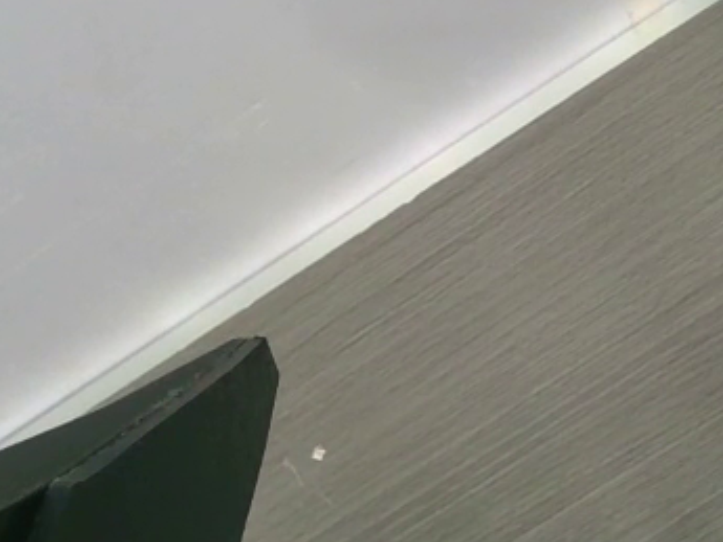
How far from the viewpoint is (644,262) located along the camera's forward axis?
17.24 inches

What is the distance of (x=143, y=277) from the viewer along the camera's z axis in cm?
55.1

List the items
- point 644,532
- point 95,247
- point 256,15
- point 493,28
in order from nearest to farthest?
point 644,532
point 256,15
point 493,28
point 95,247

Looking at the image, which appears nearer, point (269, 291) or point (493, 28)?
point (493, 28)

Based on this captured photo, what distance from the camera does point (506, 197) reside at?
0.492m

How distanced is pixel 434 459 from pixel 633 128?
0.664ft

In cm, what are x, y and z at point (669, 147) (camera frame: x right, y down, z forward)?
(16.1, -6.5, 45.3)

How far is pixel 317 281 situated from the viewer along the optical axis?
536 mm

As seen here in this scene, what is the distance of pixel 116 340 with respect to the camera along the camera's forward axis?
0.586 metres

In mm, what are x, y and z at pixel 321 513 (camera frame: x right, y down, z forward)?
(-18, 125, 481)

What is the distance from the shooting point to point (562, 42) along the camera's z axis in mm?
494

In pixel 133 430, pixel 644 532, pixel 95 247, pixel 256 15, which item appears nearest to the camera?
pixel 133 430

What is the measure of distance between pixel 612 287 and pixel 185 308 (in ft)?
0.871

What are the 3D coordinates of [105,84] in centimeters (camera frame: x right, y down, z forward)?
(-11.2, -8.4, 43.5)

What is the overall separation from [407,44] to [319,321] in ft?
0.533

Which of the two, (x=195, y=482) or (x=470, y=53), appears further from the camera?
(x=470, y=53)

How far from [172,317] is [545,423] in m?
0.251

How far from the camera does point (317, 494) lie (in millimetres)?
486

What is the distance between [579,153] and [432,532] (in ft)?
0.691

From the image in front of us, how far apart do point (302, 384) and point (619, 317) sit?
0.181m

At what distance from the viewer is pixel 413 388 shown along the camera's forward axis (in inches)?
18.87

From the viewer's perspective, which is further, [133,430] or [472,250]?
[472,250]

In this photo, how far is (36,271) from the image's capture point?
1.704ft
